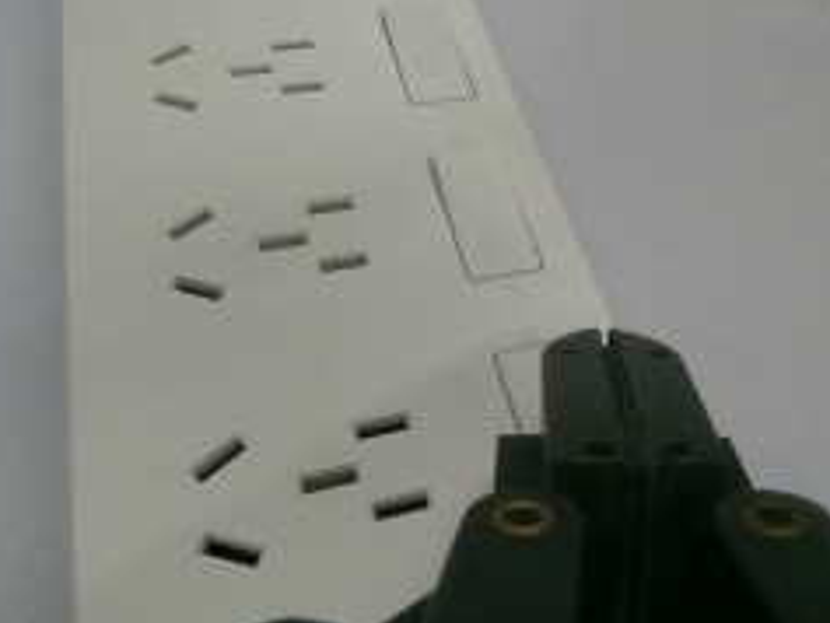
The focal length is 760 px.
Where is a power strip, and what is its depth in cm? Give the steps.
Pixel: (327, 267)
Edge pixels: (70, 353), (543, 342)
Apparent span = √((543 - 70)² + (353 - 342)²) = 473 px
Real span ≈ 7.2 cm
Distance = focal length × real span / apparent span = 760 × 7.2 / 473 = 11.6 cm
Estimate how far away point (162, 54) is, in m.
0.15
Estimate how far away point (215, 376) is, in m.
0.11
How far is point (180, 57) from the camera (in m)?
0.15
